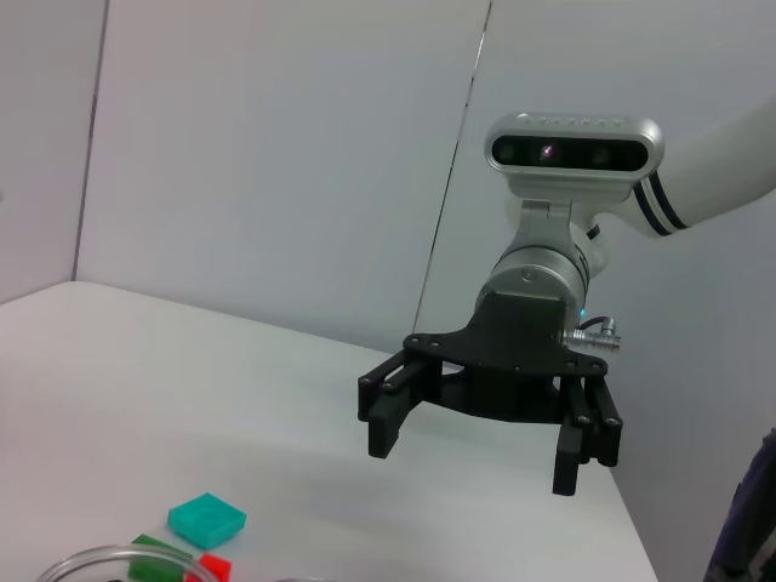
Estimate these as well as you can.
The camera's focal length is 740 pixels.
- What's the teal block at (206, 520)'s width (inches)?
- 1.4 inches
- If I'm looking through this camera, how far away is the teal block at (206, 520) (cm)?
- It's roughly 42.1 centimeters from the lens.
